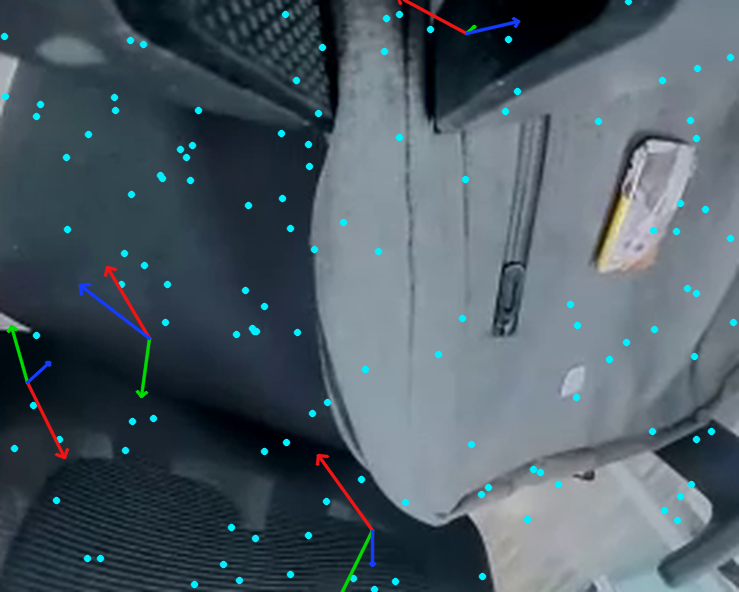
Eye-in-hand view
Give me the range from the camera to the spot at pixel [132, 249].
20.9cm.
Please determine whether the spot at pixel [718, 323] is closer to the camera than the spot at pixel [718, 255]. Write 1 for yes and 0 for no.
0
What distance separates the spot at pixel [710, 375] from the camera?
24.7cm.
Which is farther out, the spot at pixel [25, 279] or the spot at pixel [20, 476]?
The spot at pixel [25, 279].
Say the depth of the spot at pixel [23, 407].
19.1cm.
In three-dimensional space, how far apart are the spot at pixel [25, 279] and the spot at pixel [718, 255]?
40.1cm.
